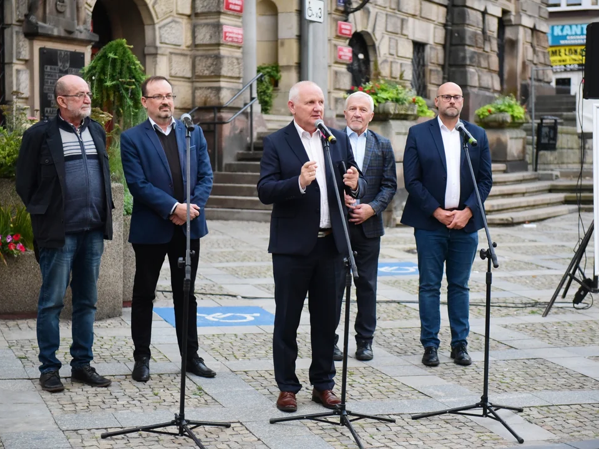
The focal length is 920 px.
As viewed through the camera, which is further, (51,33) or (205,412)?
(51,33)

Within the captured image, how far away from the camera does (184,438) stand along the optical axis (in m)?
4.98

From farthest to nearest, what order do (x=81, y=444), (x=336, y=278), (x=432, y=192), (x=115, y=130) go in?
(x=115, y=130) → (x=432, y=192) → (x=336, y=278) → (x=81, y=444)

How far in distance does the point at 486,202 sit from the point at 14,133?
11027 mm

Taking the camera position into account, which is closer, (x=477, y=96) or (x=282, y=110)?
(x=282, y=110)

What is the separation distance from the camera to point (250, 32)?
18.3 m

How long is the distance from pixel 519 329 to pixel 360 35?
1523 centimetres

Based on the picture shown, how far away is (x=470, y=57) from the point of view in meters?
25.5

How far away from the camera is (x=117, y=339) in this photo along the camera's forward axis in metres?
7.34

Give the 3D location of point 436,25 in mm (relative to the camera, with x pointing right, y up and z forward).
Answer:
(3691, 5356, 24870)

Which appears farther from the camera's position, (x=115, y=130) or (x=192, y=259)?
(x=115, y=130)

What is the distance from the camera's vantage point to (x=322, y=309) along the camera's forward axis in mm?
5695

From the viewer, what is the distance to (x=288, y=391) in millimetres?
5575

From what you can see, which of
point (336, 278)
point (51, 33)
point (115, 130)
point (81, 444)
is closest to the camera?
point (81, 444)

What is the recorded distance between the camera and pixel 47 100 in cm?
1406

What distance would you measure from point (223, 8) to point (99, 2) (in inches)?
90.0

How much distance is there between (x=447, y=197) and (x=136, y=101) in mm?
3288

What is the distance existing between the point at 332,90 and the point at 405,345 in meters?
13.9

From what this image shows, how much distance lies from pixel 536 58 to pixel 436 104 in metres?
24.8

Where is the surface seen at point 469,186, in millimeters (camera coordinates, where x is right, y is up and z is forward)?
(1265, 281, 6864)

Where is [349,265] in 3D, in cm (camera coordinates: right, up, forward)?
(29, -24, 540)

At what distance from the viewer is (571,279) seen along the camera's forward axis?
9.13 metres

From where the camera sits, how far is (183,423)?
494cm
